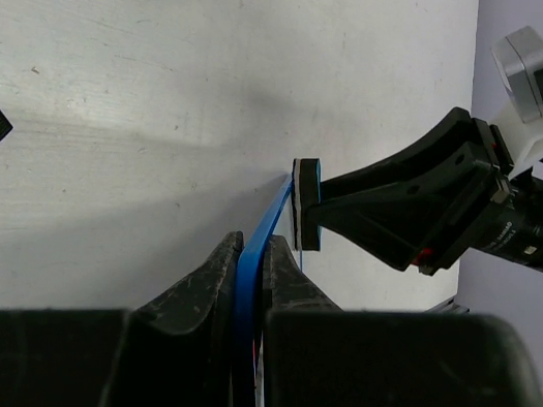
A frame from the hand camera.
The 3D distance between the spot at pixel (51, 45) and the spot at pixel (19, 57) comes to 0.019 m.
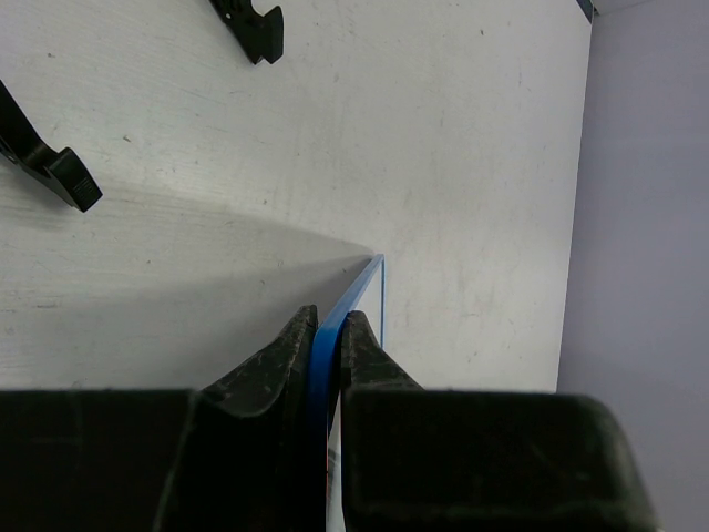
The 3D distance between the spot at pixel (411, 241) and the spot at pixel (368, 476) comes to 0.402 m.
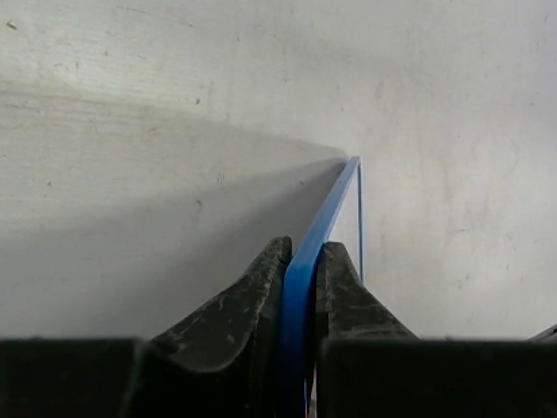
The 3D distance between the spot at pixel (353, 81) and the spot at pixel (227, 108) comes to 0.115 m.
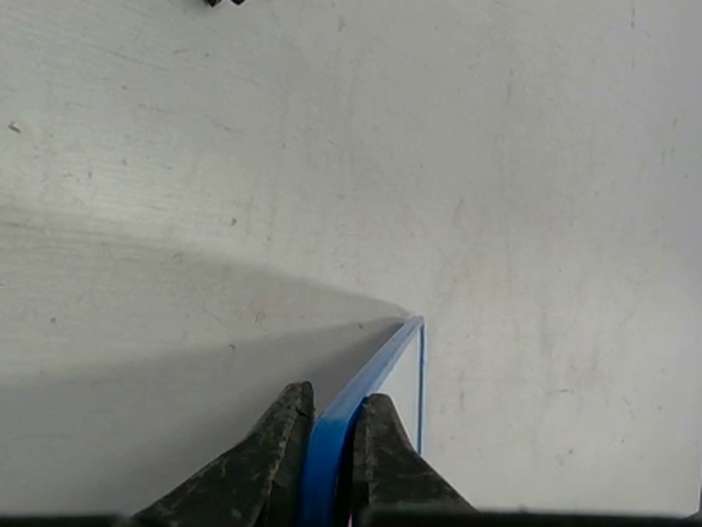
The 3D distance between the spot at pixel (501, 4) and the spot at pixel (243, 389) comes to 0.299 m.
